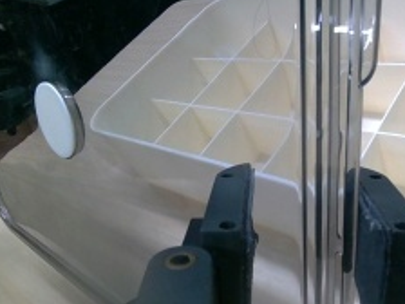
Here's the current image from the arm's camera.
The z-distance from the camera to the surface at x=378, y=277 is 0.071 metres.
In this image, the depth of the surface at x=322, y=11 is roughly 0.071 metres.
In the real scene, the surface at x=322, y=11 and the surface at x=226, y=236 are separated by 0.045 metres, point to point.
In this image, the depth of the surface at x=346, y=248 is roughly 0.086 metres.
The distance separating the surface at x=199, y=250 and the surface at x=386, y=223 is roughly 0.036 metres.
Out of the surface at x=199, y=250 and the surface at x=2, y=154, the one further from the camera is the surface at x=2, y=154.
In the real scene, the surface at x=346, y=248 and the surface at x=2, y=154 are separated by 0.268 metres, point to point.
